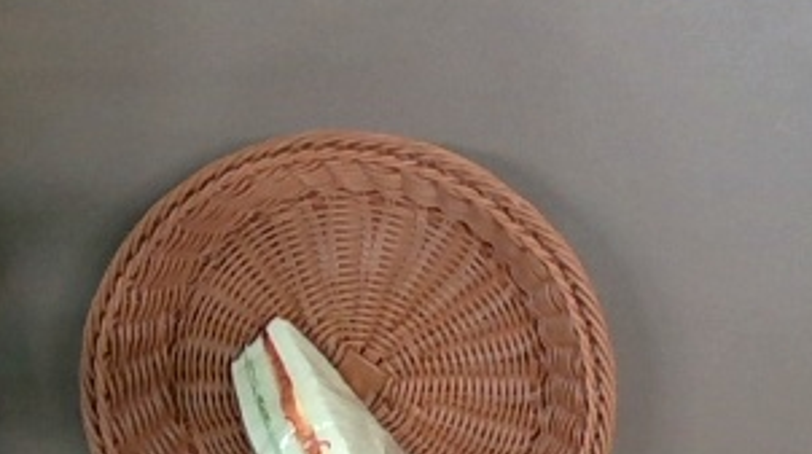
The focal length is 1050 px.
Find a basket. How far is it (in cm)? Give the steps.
Location: (517, 304)
Opposite edges: (82, 389), (614, 389)
Size in the image = 614 - 82 = 532 px
True size: about 29.5 cm
Depth = focal length * true size / size in the image = 1050 * 29.5 / 532 = 58.2 cm
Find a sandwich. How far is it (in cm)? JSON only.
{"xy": [329, 452], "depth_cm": 54.0}
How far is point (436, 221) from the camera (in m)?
0.598
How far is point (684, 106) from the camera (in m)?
0.594
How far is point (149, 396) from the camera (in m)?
0.606
